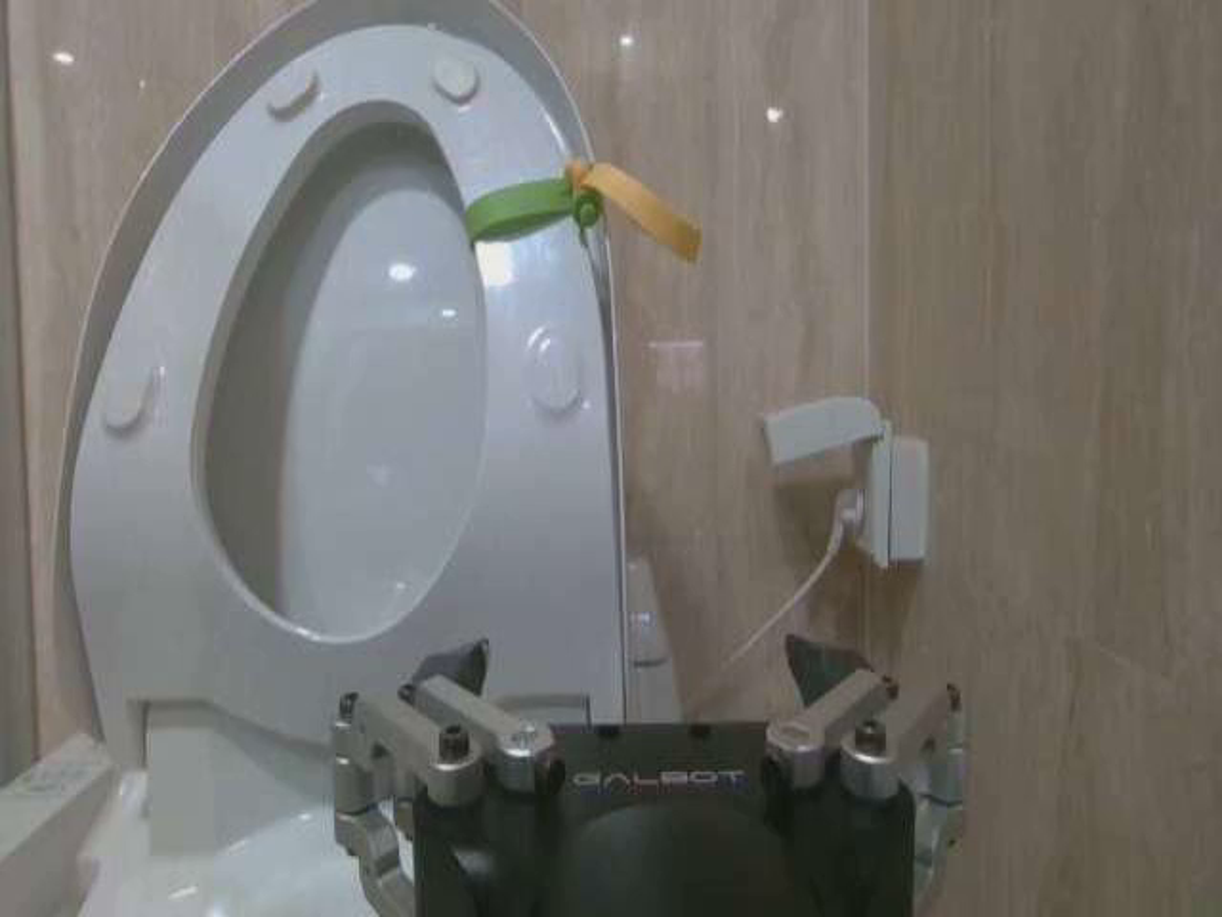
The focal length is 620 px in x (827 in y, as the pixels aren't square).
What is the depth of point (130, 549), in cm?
42.0
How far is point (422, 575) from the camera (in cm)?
48.3
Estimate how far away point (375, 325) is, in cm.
50.4
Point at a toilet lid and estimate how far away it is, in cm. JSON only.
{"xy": [346, 449], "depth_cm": 49.5}
